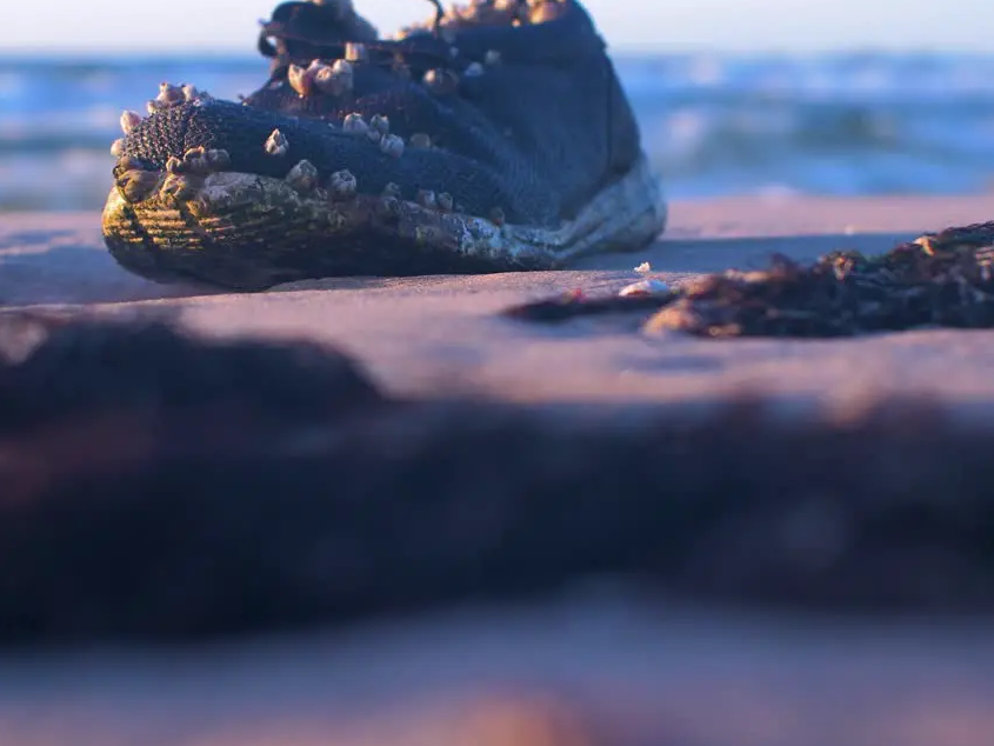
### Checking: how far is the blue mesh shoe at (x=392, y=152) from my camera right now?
721 mm.

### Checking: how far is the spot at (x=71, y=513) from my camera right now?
464 mm.

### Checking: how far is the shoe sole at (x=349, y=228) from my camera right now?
700 mm.

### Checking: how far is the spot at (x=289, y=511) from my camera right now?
470 mm.

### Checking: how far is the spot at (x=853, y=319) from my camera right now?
589 mm.

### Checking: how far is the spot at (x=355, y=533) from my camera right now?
469 mm.

